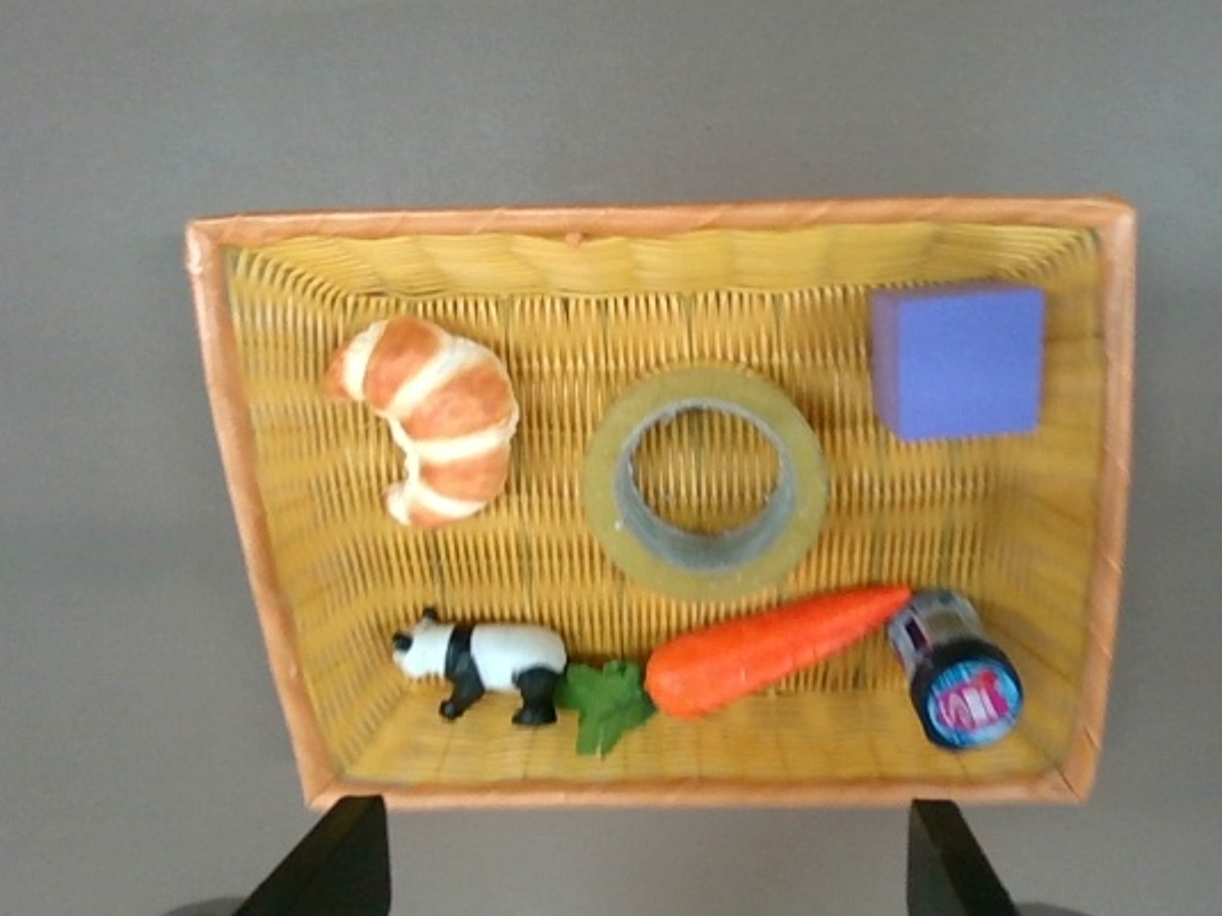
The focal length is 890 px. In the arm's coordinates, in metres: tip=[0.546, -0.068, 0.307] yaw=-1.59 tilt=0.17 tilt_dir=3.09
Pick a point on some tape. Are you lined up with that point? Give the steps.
Tape: pixel (679, 563)
Going straight down, the gripper lands at: (686, 489)
Offset right in the picture: about -0.003 m
Offset up in the picture: about -0.026 m
Picture right, in the arm's axes = (cos(yaw), sin(yaw)) = (cos(-1.59), sin(-1.59)) = (-0.019, -1.000)
Picture up, in the arm's axes = (-sin(yaw), cos(yaw)) = (1.000, -0.019)
Move = offset right * picture right + offset up * picture up = -0.003 * (-0.019, -1.000) + (-0.026) * (1.000, -0.019) = (-0.026, 0.003) m
New position = tip + move = (0.546, -0.068) + (-0.026, 0.003) = (0.520, -0.065) m
Length of the move = sqrt((-0.026)^2 + 0.003^2) = 0.026 m
Lined up (within 0.02 m)? 0.026 >= 0.02, so no
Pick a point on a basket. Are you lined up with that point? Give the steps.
Basket: pixel (592, 300)
Going straight down, the gripper lands at: (686, 489)
Offset right in the picture: about -0.043 m
Offset up in the picture: about 0.095 m
Picture right, in the arm's axes = (cos(yaw), sin(yaw)) = (cos(-1.59), sin(-1.59)) = (-0.019, -1.000)
Picture up, in the arm's axes = (-sin(yaw), cos(yaw)) = (1.000, -0.019)
Move = offset right * picture right + offset up * picture up = -0.043 * (-0.019, -1.000) + 0.095 * (1.000, -0.019) = (0.096, 0.041) m
New position = tip + move = (0.546, -0.068) + (0.096, 0.041) = (0.642, -0.027) m
Length of the move = sqrt(0.096^2 + 0.041^2) = 0.104 m
Lined up (within 0.02 m)? 0.104 >= 0.02, so no
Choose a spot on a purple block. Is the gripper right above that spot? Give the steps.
Purple block: pixel (958, 348)
Going straight down, the gripper lands at: (686, 489)
Offset right in the picture: about 0.119 m
Offset up in the picture: about 0.073 m
Picture right, in the arm's axes = (cos(yaw), sin(yaw)) = (cos(-1.59), sin(-1.59)) = (-0.019, -1.000)
Picture up, in the arm's axes = (-sin(yaw), cos(yaw)) = (1.000, -0.019)
Move = offset right * picture right + offset up * picture up = 0.119 * (-0.019, -1.000) + 0.073 * (1.000, -0.019) = (0.071, -0.120) m
New position = tip + move = (0.546, -0.068) + (0.071, -0.120) = (0.617, -0.188) m
Length of the move = sqrt(0.071^2 + (-0.120)^2) = 0.139 m
Lined up (within 0.02 m)? 0.139 >= 0.02, so no
